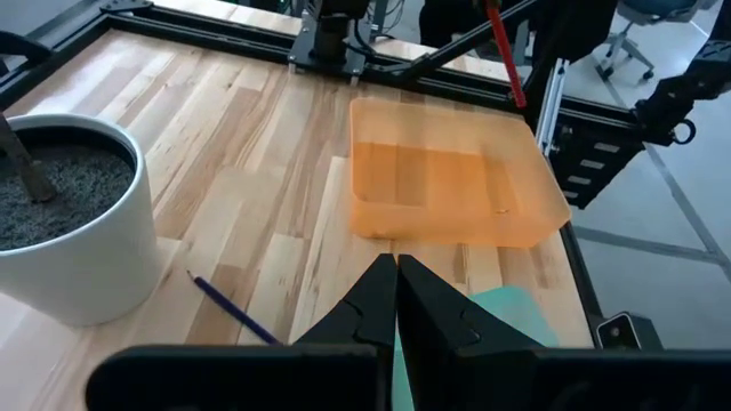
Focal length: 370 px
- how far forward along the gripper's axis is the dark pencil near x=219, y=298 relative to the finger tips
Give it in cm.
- 20.3 centimetres.
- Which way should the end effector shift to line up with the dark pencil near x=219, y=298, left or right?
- Left.
